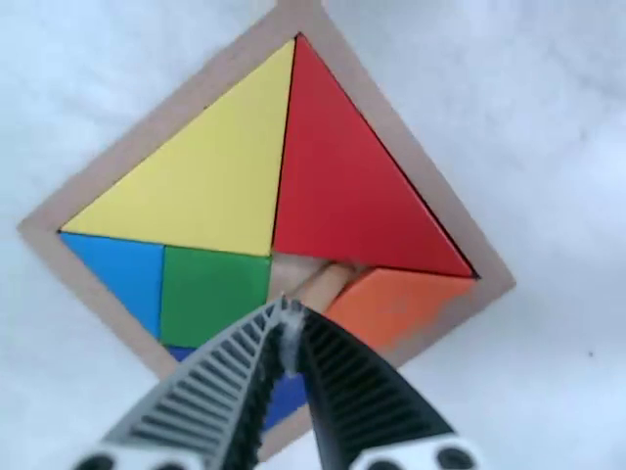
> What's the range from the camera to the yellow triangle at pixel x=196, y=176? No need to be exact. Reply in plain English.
Along the camera's viewing axis, the yellow triangle at pixel x=196, y=176 is 14 centimeters out.
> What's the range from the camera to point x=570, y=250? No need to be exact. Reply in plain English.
Along the camera's viewing axis, point x=570, y=250 is 16 centimeters out.
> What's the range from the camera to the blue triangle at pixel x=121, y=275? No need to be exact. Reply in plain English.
Along the camera's viewing axis, the blue triangle at pixel x=121, y=275 is 15 centimeters out.
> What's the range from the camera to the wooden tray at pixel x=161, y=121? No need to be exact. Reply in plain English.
Along the camera's viewing axis, the wooden tray at pixel x=161, y=121 is 15 centimeters out.
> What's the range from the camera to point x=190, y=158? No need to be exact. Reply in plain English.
Along the camera's viewing axis, point x=190, y=158 is 14 centimeters out.
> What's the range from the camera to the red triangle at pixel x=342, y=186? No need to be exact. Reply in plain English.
Along the camera's viewing axis, the red triangle at pixel x=342, y=186 is 15 centimeters out.
